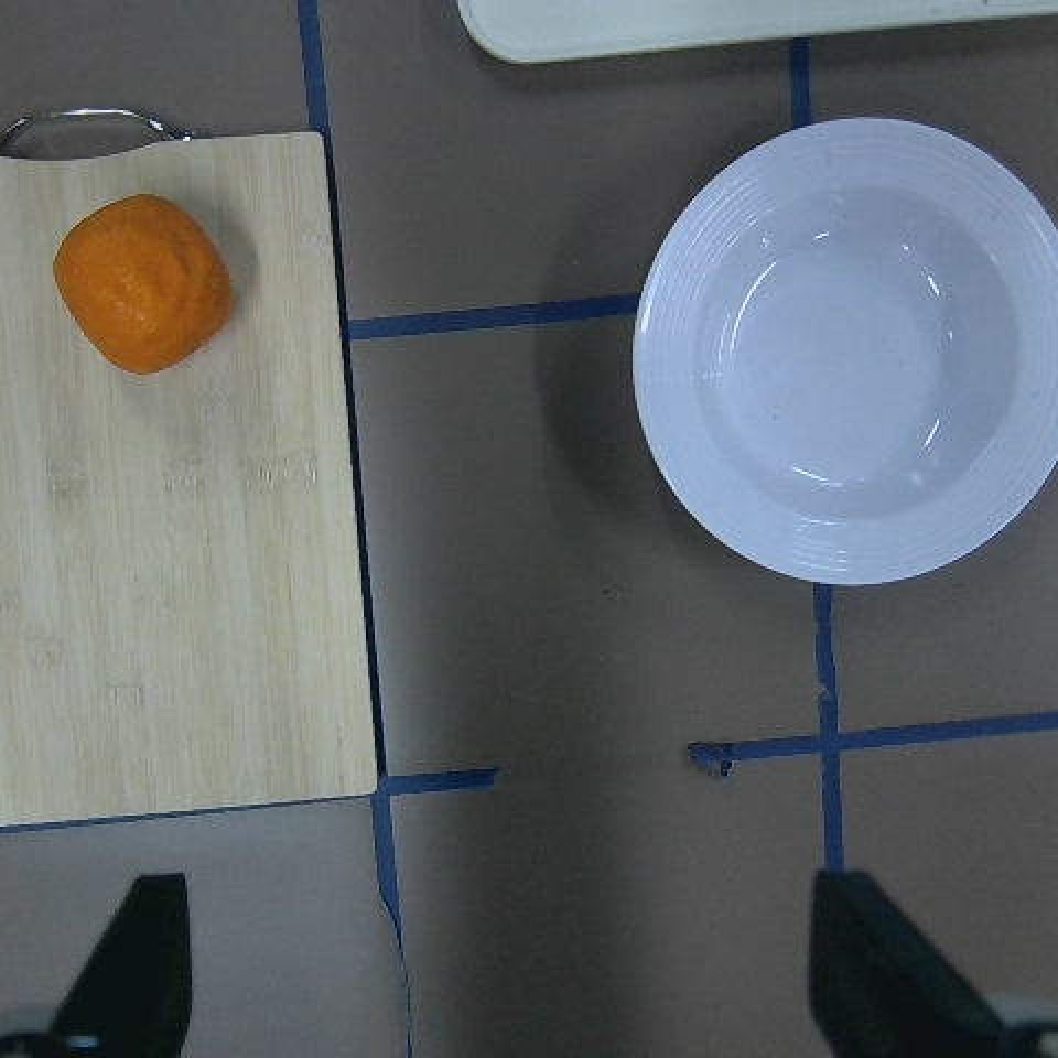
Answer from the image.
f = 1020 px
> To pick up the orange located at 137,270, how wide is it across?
Approx. 6.7 centimetres
